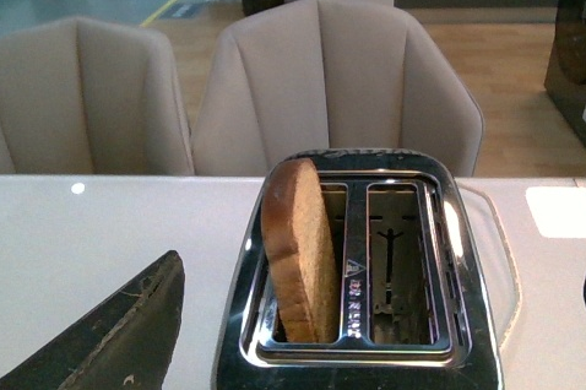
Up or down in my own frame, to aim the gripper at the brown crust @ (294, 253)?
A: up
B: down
B: down
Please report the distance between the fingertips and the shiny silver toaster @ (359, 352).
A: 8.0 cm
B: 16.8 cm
B: 16.8 cm
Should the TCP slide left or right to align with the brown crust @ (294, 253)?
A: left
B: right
A: left
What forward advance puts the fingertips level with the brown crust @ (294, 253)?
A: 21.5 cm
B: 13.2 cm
B: 13.2 cm
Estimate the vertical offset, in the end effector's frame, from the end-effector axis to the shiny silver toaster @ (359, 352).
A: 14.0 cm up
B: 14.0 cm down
B: 14.0 cm down
